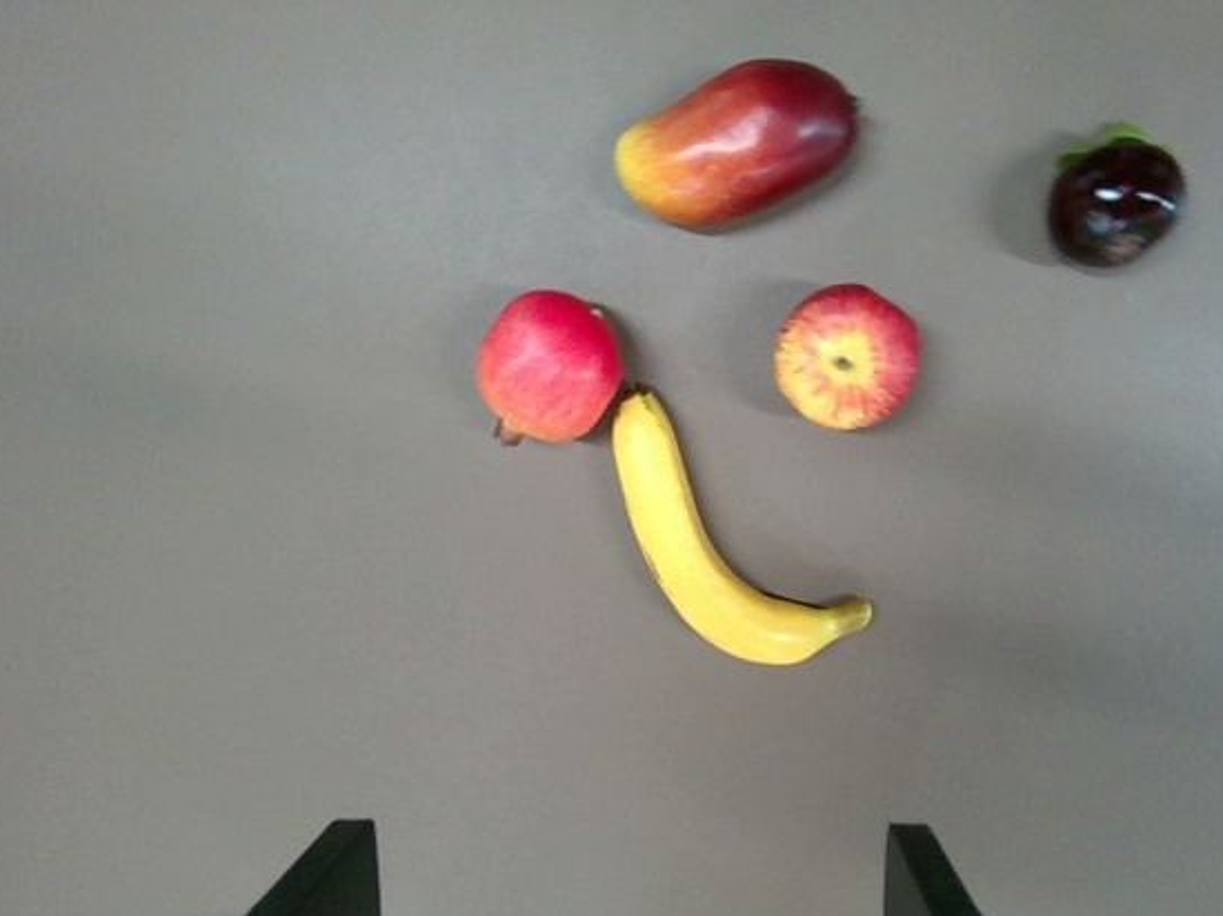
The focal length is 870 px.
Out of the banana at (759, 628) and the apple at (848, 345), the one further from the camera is the banana.
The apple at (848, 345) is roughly 71 mm across.
